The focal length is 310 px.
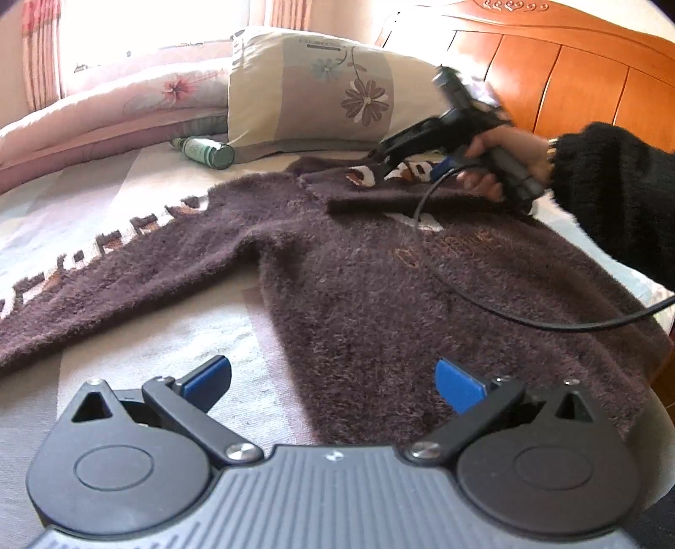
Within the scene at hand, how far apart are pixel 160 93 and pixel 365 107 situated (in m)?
0.500

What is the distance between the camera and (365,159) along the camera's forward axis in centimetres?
50.4

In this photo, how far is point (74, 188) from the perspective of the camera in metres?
0.475

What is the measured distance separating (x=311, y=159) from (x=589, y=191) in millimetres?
395

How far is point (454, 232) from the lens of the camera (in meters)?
0.362

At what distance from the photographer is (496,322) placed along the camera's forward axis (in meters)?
0.250

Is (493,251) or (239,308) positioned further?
(493,251)

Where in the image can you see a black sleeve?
[611, 198]

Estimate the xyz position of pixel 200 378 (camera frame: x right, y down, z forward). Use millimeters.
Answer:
(-50, 36, 106)

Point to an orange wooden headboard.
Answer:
(569, 71)

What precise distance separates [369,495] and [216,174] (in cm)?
54.6

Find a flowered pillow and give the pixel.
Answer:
(320, 93)

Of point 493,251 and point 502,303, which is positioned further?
point 493,251

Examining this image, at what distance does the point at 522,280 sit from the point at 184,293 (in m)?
0.346

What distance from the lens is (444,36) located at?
1.002 meters

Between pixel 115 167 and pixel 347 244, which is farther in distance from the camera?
pixel 115 167

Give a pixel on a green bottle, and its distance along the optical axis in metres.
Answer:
(207, 150), 0.502 metres

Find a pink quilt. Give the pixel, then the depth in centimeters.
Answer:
(105, 110), 53.8 centimeters

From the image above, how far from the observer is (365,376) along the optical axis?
201 millimetres

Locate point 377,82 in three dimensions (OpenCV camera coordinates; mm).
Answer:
(97, -427, 566)

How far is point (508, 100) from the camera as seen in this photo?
82.3 cm

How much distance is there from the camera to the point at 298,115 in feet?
1.784

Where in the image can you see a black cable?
(487, 308)
